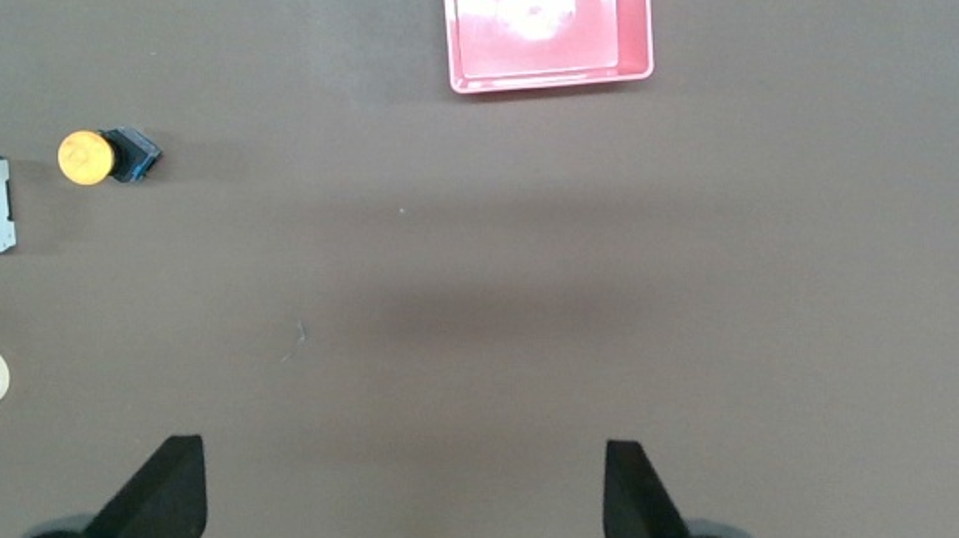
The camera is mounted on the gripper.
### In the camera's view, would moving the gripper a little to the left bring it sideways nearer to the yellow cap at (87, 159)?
Yes.

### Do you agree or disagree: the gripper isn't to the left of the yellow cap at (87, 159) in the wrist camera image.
Agree.

